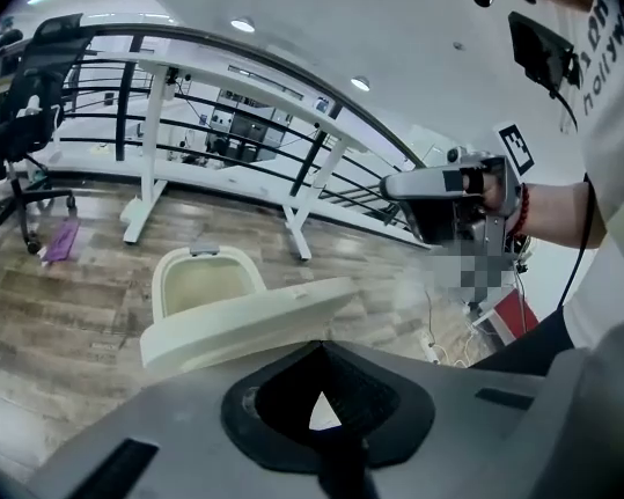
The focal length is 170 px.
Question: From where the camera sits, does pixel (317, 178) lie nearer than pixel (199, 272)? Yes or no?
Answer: No.

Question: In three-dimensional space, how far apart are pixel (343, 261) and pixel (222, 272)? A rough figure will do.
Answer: ~1.07 m

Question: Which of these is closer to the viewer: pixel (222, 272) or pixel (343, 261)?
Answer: Looks like pixel (222, 272).

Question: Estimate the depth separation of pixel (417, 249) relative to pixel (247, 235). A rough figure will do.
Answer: Approximately 1.56 m.

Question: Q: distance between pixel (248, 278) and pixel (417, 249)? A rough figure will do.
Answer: Around 2.94 m.

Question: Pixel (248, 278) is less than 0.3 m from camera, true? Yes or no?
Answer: No.

